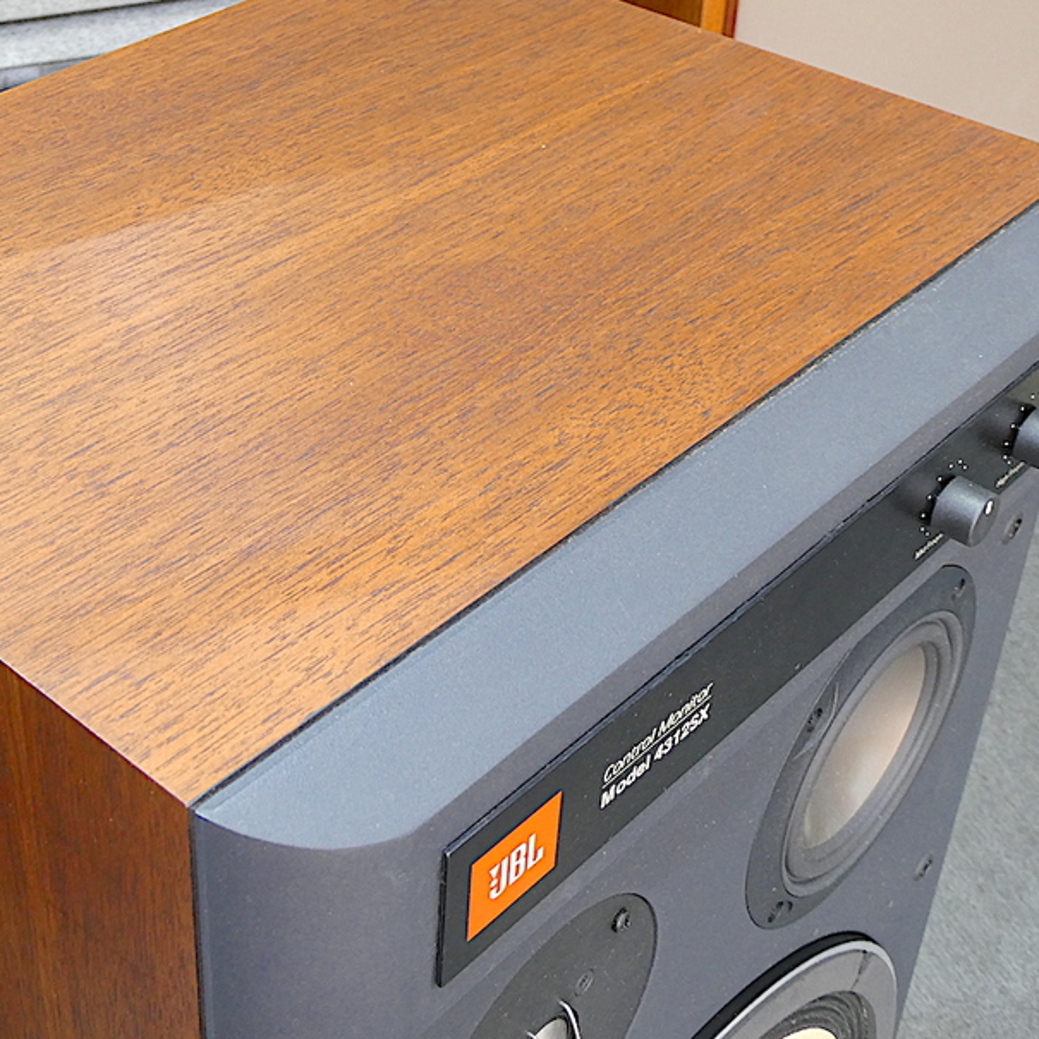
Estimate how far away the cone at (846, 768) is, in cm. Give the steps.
Edge pixels: (959, 568), (762, 926)
Actual size ≈ 12.0 cm
Size in the image = sqrt((959 - 762)^2 + (926 - 568)^2) = 409 px
Focal length ≈ 1760 px
Distance from the camera = focal length * actual size / size in the image = 1760 * 12.0 / 409 = 51.6 cm
